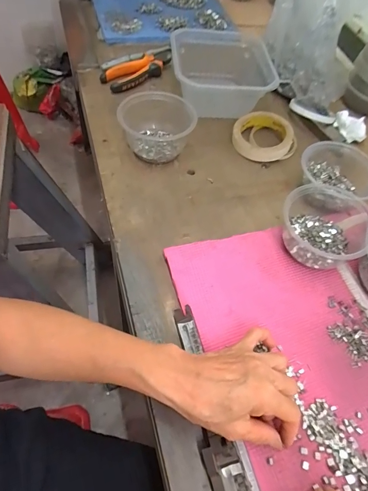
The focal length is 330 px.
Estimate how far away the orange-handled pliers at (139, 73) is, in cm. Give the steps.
Edge pixels: (101, 83), (171, 57)
Real size across the line of sight ~ 14.3 cm
Apparent size = sqrt((171 - 101)**2 + (83 - 57)**2) = 75 px
Distance = focal length * real size / apparent size = 330 * 14.3 / 75 = 62.9 cm
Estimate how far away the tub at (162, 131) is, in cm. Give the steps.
Edge pixels: (117, 119), (197, 119)
Real size across the line of sight ~ 12.7 cm
Apparent size = 197 - 117 = 80 px
Distance = focal length * real size / apparent size = 330 * 12.7 / 80 = 52.4 cm
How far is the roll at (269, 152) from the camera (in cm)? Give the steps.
Edge pixels: (231, 137), (295, 137)
Real size across the line of sight ~ 10.9 cm
Apparent size = 295 - 231 = 64 px
Distance = focal length * real size / apparent size = 330 * 10.9 / 64 = 56.2 cm
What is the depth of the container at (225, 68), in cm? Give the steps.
Edge pixels: (174, 73), (276, 73)
Real size across the line of sight ~ 18.4 cm
Apparent size = 276 - 174 = 102 px
Distance = focal length * real size / apparent size = 330 * 18.4 / 102 = 59.5 cm
